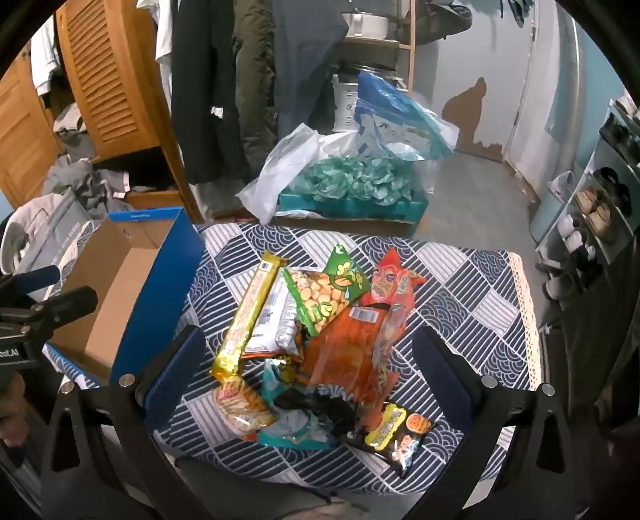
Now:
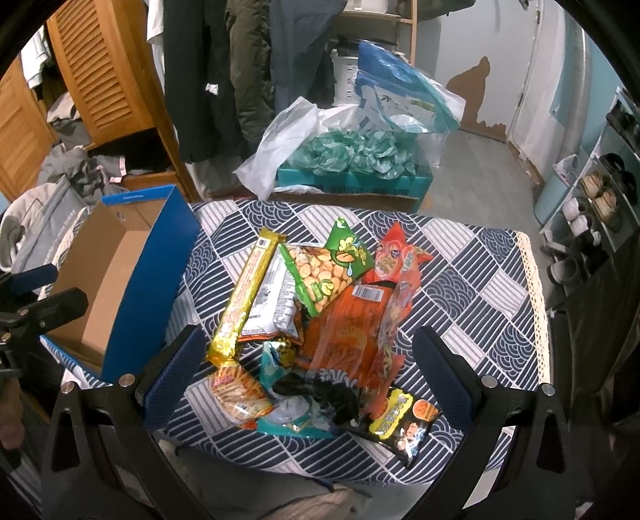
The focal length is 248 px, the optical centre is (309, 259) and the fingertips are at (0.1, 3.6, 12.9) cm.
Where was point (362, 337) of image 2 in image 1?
[359, 355]
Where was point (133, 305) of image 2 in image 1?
[141, 321]
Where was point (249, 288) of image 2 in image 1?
[251, 308]
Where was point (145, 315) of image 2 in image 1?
[151, 331]
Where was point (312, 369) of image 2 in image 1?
[311, 385]
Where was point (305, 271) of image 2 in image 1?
[306, 294]
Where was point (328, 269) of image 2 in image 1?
[327, 293]
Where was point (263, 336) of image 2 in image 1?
[266, 353]
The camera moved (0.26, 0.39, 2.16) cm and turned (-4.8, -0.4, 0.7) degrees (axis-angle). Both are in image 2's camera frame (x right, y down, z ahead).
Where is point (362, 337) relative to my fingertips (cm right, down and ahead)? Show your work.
In image 1: (359, 355)
Lens distortion: small
With the camera's turn undone = (359, 355) rotated by (4.8, 0.4, -0.7) degrees = (360, 331)
Parallax in y = 331 - 337 = -6 px, too small to triangulate
Estimated depth ~ 23.3 cm
Right of the camera ~ 5.3 cm
Down from the camera ~ 7.8 cm
From the fingertips = (right, down, depth) - fingertips = (5.3, 7.8, 23.3) - (0.1, 3.6, 12.9) = (5.2, 4.2, 10.4) cm
Between the fingers? no
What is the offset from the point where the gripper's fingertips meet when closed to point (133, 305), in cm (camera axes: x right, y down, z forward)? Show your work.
In image 1: (141, 321)
Lens distortion: too large to triangulate
Estimated depth ~ 25.0 cm
Right of the camera ~ -22.2 cm
Down from the camera ~ 5.9 cm
From the fingertips = (right, down, depth) - fingertips = (-22.2, 5.9, 25.0) - (0.1, 3.6, 12.9) = (-22.3, 2.3, 12.1) cm
Between the fingers? no
